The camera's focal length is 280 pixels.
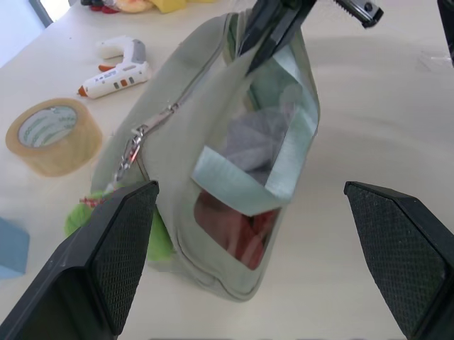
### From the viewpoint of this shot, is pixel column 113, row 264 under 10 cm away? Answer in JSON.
{"estimate": true}

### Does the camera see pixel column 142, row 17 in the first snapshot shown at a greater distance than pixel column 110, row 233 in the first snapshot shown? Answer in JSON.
{"estimate": true}

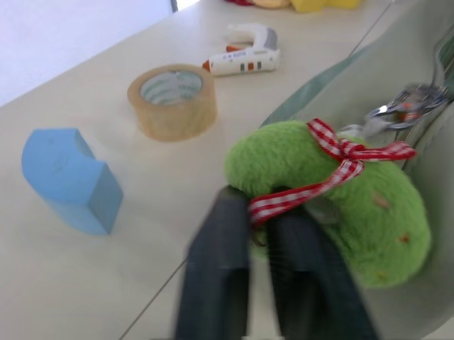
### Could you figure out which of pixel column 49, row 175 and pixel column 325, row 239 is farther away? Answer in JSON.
{"estimate": "pixel column 49, row 175"}

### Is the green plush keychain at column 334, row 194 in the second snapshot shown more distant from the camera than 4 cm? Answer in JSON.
{"estimate": true}

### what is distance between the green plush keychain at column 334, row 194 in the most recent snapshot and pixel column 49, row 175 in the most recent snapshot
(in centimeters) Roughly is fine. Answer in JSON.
{"estimate_cm": 24}

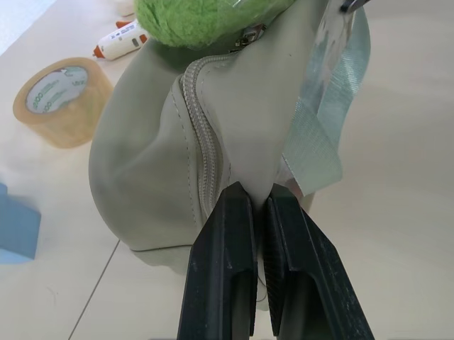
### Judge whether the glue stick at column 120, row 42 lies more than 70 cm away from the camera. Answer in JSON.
{"estimate": false}

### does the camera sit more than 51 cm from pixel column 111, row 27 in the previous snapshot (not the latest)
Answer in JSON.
{"estimate": true}

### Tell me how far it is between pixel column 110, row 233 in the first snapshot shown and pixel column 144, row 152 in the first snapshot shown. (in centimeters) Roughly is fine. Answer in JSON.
{"estimate_cm": 9}

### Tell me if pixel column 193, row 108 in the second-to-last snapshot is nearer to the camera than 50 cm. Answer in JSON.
{"estimate": true}

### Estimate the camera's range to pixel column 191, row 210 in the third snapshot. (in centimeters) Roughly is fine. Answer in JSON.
{"estimate_cm": 12}

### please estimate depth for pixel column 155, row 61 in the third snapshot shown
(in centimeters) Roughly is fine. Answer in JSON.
{"estimate_cm": 12}

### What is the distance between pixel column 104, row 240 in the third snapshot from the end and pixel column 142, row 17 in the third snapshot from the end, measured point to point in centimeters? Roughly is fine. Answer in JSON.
{"estimate_cm": 64}

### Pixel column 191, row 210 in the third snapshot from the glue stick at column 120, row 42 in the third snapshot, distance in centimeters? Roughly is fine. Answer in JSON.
{"estimate_cm": 33}

